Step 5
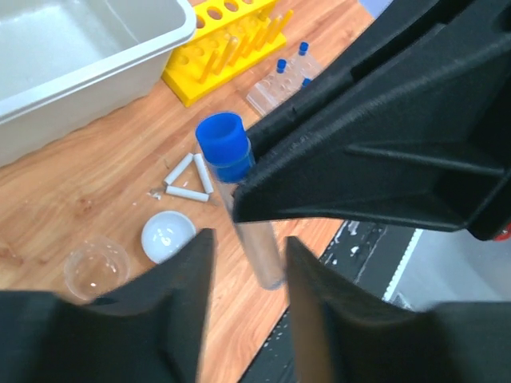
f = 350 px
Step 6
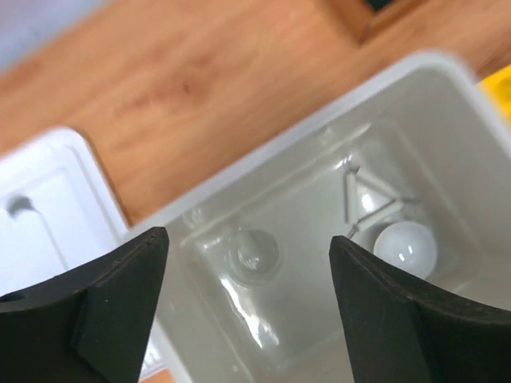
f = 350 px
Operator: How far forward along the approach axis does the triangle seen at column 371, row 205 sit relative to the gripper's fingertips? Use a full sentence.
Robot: The approach-axis offset between the TCP and the triangle seen at column 371, row 205 is 151 mm.
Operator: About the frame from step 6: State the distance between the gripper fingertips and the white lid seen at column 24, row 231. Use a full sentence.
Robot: The separation between the fingertips and the white lid seen at column 24, row 231 measures 352 mm.
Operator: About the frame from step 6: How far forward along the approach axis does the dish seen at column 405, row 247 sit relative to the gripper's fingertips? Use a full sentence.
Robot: Ignoring sideways offset, the dish seen at column 405, row 247 is ahead of the fingertips along the approach axis by 104 mm.
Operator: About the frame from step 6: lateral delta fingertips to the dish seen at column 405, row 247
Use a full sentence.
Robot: In the left-right direction, the dish seen at column 405, row 247 is displaced from the claw by 158 mm to the right.
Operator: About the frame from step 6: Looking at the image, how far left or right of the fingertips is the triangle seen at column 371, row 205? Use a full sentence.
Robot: The arm's lateral step to align the jaws with the triangle seen at column 371, row 205 is 130 mm to the right.
